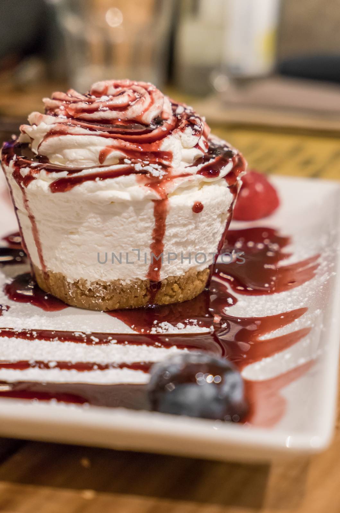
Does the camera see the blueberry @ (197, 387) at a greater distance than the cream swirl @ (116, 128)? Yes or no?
No.
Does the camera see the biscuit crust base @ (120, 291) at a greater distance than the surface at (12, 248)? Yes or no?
No.
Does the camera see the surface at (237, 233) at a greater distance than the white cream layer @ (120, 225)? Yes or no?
Yes.
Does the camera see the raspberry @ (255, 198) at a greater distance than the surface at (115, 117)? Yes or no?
Yes.
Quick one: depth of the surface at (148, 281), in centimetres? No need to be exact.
Around 21 centimetres.
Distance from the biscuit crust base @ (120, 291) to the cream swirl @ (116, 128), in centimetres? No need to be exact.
Around 4 centimetres.
